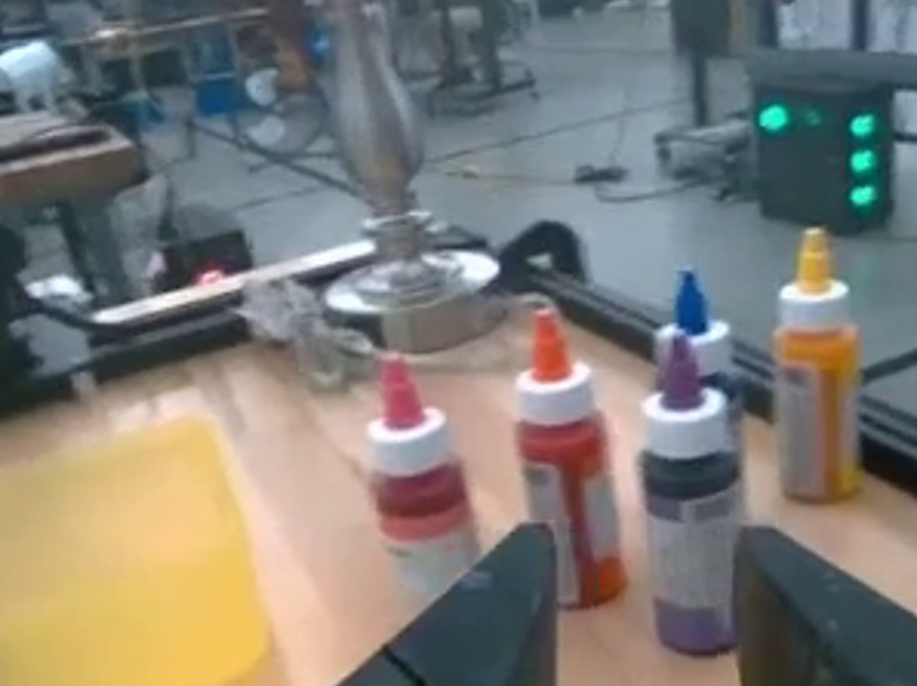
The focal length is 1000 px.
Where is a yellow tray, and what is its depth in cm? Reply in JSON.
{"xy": [84, 542], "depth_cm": 45.9}
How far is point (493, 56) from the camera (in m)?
5.178
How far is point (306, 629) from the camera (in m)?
0.416
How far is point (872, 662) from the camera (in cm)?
7.6
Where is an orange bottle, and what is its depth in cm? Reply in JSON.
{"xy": [813, 346], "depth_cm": 41.7}
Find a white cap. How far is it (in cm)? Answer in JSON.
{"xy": [684, 432], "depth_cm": 32.8}
